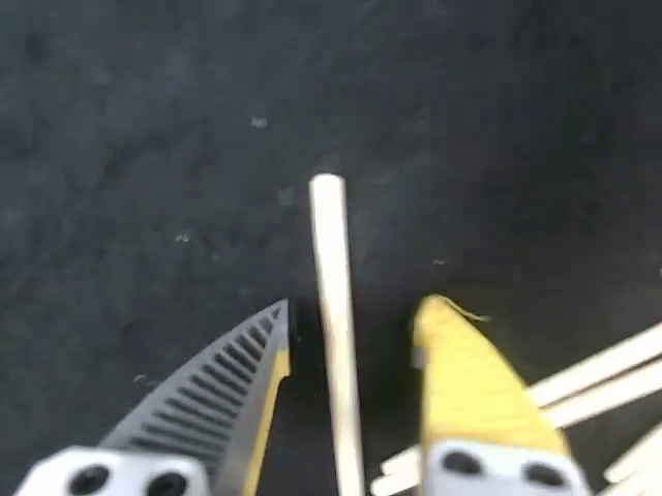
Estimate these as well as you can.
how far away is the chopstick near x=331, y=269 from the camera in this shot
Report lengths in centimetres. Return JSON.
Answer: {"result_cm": 10.9}
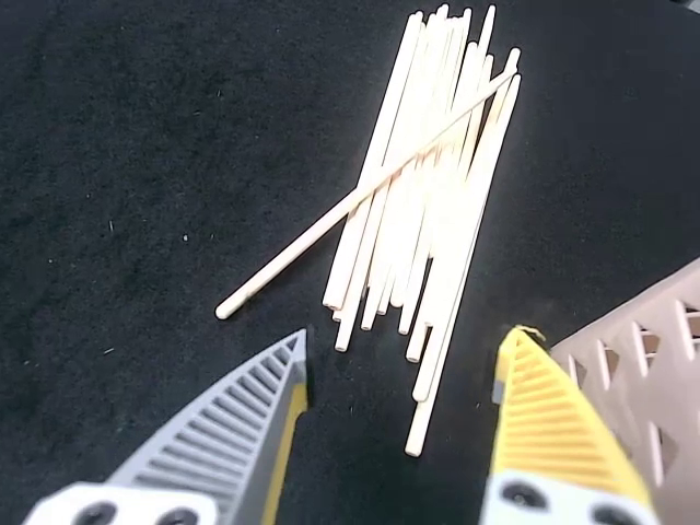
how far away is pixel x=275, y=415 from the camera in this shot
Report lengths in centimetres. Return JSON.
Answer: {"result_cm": 10.0}
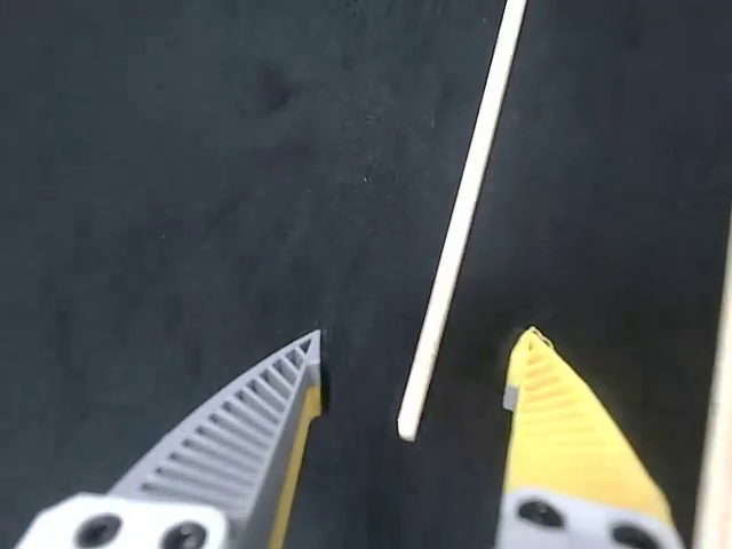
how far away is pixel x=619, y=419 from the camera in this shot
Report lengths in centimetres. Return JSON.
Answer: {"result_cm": 16.5}
